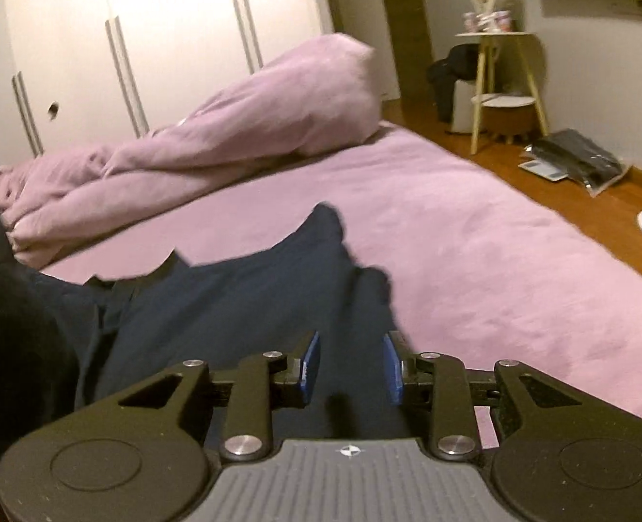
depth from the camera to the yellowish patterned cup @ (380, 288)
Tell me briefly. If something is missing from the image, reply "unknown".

unknown

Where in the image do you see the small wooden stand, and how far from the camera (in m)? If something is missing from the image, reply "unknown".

(512, 101), 1.705 m

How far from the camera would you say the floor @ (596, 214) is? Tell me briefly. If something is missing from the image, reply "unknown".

That's 1.159 m.

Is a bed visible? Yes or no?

Yes.

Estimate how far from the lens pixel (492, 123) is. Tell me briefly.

1.836 m.

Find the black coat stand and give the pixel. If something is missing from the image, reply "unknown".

unknown

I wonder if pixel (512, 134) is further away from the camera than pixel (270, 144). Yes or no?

Yes.

